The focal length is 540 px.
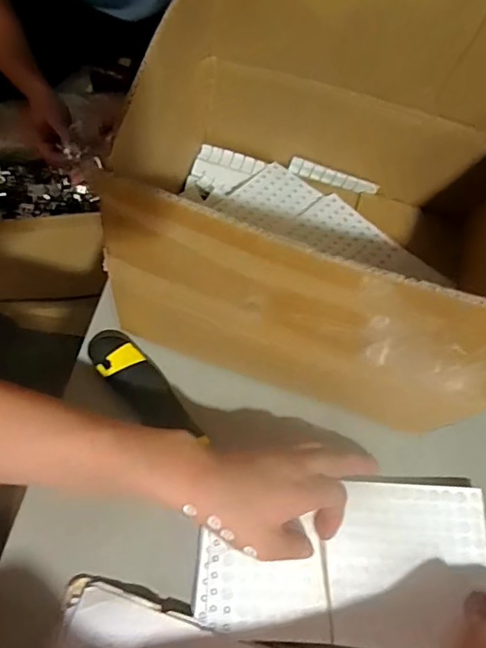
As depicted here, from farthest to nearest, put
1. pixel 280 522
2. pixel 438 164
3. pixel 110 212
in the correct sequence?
pixel 438 164, pixel 280 522, pixel 110 212

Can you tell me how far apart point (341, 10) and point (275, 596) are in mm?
450

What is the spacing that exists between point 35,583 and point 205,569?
13.7 cm

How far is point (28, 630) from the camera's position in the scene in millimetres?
417

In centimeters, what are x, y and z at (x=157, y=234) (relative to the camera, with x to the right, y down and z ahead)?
(-5.3, -5.5, 32.7)

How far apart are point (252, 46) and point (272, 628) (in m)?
0.470

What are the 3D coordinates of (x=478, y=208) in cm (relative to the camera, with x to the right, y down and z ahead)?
(22.8, -11.4, 54.5)

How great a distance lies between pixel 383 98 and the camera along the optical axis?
47.9 centimetres

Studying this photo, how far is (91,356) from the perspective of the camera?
49.3cm

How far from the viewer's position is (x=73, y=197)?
1005mm

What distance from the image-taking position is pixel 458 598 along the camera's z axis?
452mm

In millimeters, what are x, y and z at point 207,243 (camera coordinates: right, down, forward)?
(-21, -47, 313)

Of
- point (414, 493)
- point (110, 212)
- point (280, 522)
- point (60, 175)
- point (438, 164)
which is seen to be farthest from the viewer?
point (60, 175)

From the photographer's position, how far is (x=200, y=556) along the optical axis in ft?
1.447

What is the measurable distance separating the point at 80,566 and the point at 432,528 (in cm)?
29.3

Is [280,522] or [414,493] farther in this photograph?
[414,493]

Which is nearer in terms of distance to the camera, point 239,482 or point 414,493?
point 239,482

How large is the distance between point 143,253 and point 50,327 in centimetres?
100.2

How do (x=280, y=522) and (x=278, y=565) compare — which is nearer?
(x=280, y=522)

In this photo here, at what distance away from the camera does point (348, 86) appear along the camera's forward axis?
18.76 inches

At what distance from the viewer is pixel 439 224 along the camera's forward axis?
1.901ft

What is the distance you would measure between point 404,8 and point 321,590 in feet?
1.456

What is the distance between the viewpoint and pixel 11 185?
1.031 metres
